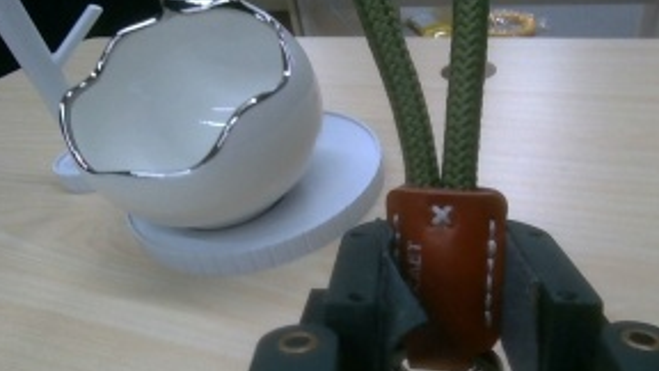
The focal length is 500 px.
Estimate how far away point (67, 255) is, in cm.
30.7
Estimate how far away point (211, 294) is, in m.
0.266
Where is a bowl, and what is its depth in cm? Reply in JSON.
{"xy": [191, 115], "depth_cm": 31.3}
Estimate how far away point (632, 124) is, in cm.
34.7
